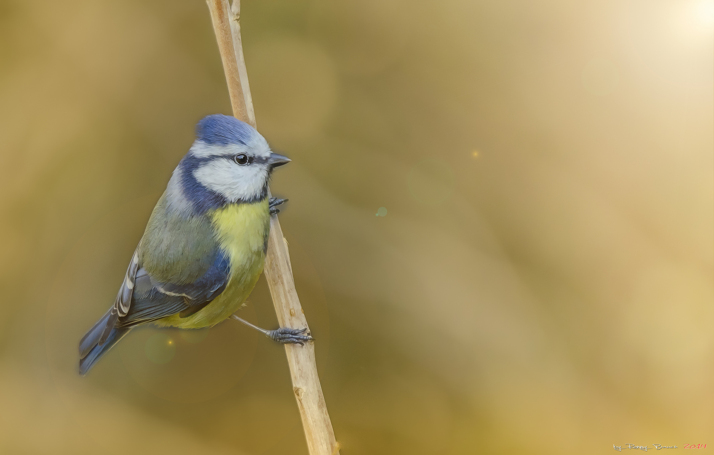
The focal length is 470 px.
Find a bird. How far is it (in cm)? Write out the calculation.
Location: (201, 241)
Edges: (85, 373), (260, 135)
Apparent span = sqrt((260 - 85)^2 + (373 - 135)^2) = 295 px
True span: about 10.4 cm
Depth = focal length * true span / apparent span = 470 * 10.4 / 295 = 16.6 cm
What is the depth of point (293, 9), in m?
0.20
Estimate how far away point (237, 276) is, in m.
0.16
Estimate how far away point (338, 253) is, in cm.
21.6
